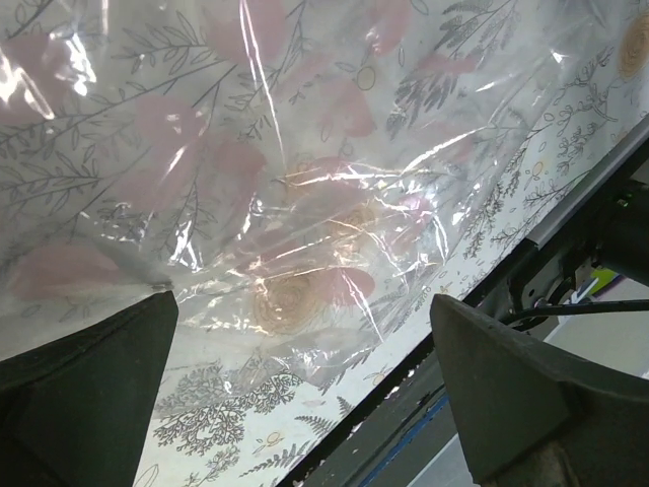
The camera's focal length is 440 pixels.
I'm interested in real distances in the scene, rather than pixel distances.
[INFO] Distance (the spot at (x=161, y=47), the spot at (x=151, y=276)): 3.1 in
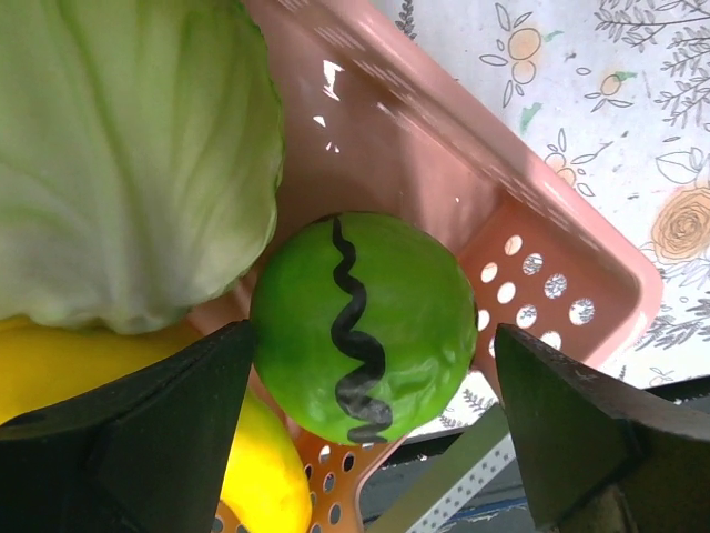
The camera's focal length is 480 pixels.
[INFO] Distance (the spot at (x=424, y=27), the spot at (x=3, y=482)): 6.7 in
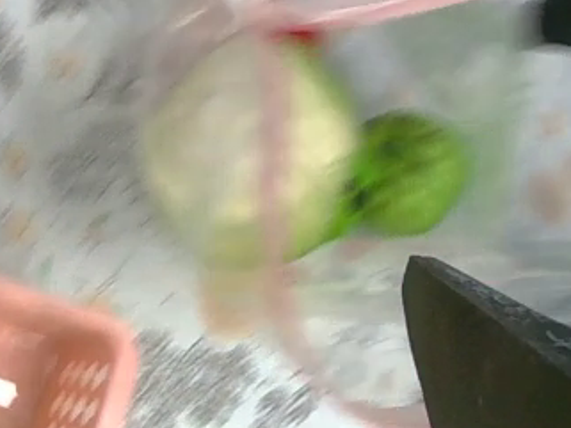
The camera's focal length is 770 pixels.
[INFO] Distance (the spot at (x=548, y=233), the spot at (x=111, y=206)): 12.6 in
